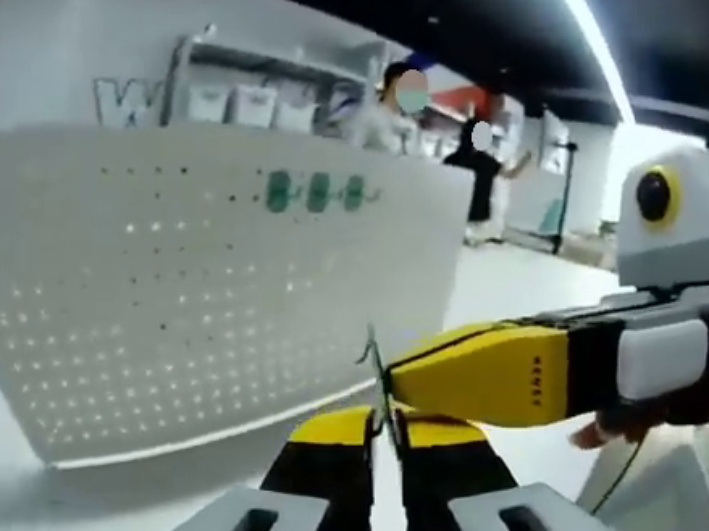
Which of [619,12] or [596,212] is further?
[596,212]

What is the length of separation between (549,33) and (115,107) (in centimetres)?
403.8

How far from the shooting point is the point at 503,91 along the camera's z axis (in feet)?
14.473

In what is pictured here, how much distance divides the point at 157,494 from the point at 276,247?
0.330 meters

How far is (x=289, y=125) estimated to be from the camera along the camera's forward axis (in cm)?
222.7

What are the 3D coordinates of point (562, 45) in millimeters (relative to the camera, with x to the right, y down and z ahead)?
(2249, -2399, 2677)

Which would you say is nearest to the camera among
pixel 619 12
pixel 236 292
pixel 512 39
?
pixel 236 292

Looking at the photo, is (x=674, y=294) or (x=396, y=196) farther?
(x=396, y=196)

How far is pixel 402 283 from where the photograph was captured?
1.751ft

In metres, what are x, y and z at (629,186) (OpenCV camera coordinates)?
(0.134, -0.037, 0.126)

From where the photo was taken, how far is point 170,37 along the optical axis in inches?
76.60

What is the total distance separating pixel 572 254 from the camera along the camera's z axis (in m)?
2.873

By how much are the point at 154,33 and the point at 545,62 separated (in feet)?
13.780

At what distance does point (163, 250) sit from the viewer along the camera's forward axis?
0.957 feet

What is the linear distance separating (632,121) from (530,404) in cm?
597.1

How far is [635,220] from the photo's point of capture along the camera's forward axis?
121mm

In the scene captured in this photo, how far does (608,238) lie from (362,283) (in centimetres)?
377.3

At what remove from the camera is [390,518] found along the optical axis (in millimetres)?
307

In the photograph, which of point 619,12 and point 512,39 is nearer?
point 619,12

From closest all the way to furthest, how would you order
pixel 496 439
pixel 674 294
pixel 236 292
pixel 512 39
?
pixel 674 294 < pixel 236 292 < pixel 496 439 < pixel 512 39

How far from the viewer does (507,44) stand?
2.997 meters

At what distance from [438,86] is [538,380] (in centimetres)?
452.6

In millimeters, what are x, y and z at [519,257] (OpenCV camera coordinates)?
(848, -35, 1634)
